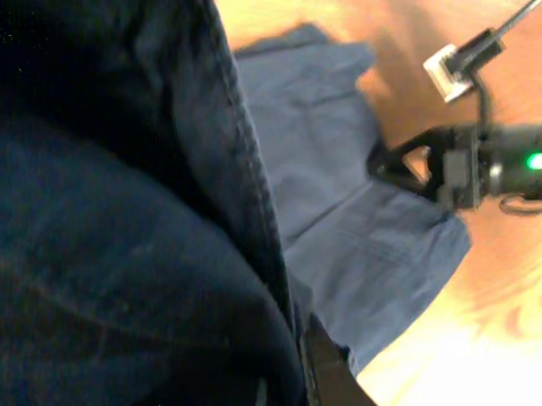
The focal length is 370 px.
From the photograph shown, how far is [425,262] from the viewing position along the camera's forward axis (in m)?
0.343

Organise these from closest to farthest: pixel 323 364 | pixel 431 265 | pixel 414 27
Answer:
pixel 323 364 → pixel 431 265 → pixel 414 27

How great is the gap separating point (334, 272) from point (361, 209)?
71mm

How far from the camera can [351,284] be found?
0.310 meters

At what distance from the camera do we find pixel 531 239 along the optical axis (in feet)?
1.576

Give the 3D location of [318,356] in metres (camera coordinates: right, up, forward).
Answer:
(0.009, -0.029, 0.069)

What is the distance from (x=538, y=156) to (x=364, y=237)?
150 millimetres

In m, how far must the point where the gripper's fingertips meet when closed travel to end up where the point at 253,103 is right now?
0.245

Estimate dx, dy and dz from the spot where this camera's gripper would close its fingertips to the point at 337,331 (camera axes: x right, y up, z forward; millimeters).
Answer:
(49, -66, 187)

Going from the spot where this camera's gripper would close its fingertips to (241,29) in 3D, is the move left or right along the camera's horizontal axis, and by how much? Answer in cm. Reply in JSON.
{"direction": "left", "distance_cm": 2.9}

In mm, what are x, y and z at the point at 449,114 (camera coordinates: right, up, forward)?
(218, 108, 435)

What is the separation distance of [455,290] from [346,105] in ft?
0.774

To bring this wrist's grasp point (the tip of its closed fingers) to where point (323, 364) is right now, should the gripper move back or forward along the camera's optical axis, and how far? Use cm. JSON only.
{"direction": "back", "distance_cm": 2.9}

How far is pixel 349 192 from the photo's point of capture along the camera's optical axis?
0.344 m

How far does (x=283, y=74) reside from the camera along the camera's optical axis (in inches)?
12.77

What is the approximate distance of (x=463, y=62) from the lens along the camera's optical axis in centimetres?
27.1

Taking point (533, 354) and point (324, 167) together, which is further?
point (533, 354)

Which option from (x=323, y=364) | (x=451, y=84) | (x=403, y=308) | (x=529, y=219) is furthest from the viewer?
(x=529, y=219)

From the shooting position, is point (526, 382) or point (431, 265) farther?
point (526, 382)

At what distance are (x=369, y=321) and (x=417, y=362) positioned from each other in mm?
108

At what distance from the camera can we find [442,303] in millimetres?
384

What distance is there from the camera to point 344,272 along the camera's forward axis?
0.316m

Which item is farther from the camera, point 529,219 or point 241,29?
point 529,219

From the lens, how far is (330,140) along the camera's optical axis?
342 millimetres

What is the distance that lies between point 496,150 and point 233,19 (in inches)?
9.32

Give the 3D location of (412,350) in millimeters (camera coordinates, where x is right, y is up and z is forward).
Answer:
(140, -146, 355)

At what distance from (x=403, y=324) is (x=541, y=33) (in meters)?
0.575
